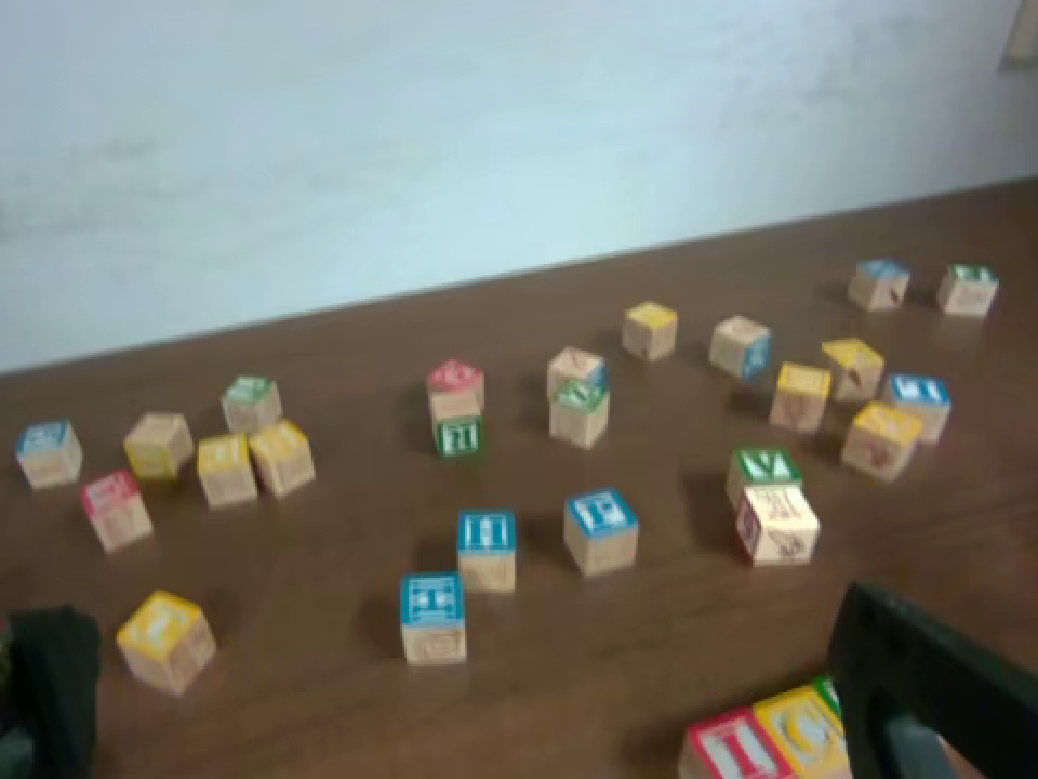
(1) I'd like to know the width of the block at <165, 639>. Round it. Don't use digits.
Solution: four centimetres
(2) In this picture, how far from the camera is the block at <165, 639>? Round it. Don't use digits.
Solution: thirty-three centimetres
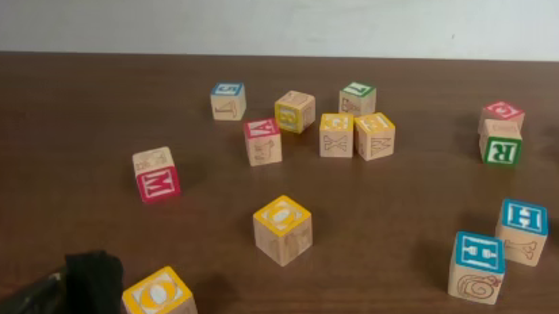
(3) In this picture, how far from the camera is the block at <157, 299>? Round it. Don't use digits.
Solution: twenty-five centimetres
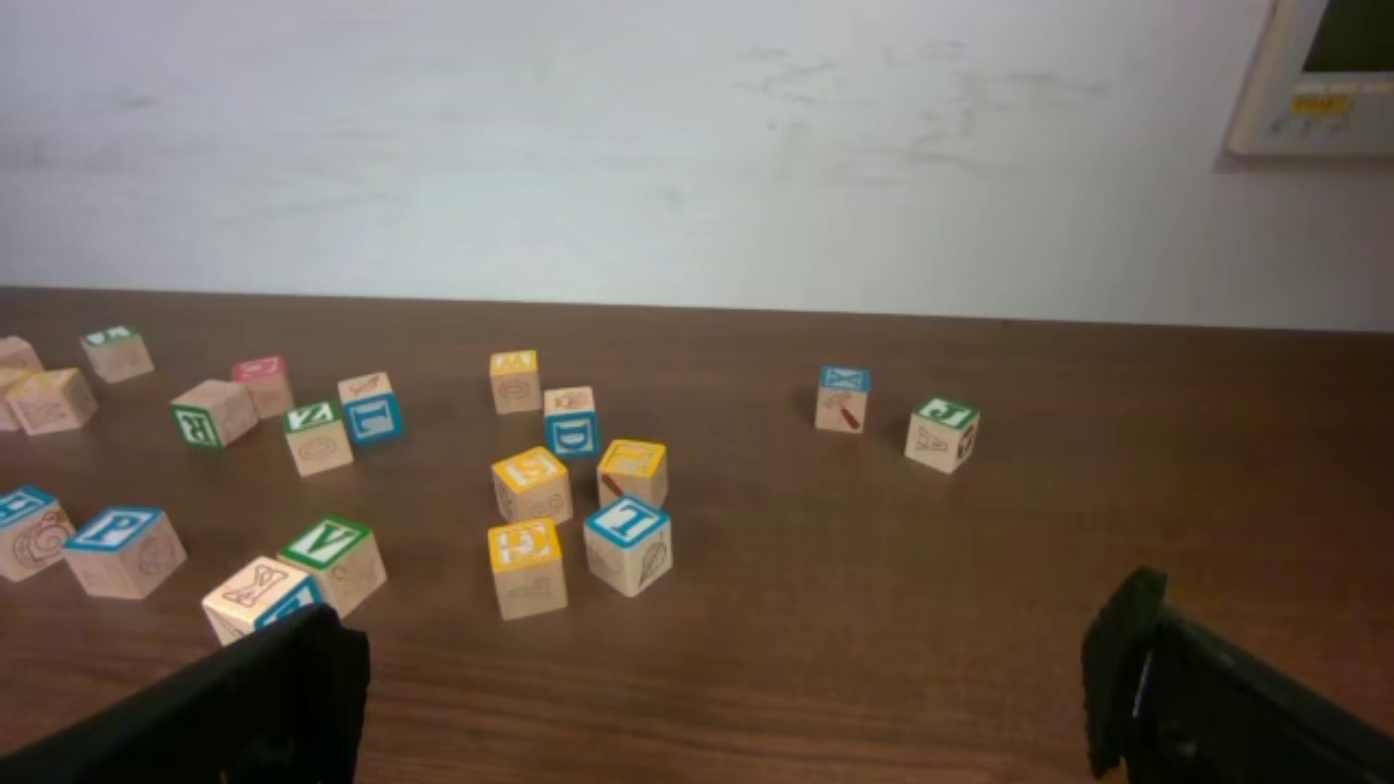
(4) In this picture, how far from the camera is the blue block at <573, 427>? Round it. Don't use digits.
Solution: forty-two centimetres
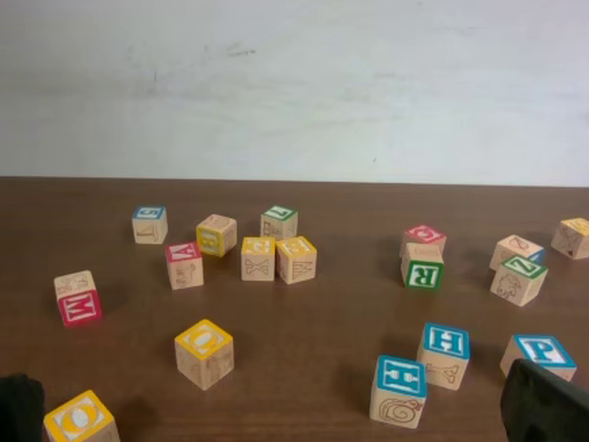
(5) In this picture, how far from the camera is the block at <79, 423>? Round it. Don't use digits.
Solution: twenty-five centimetres
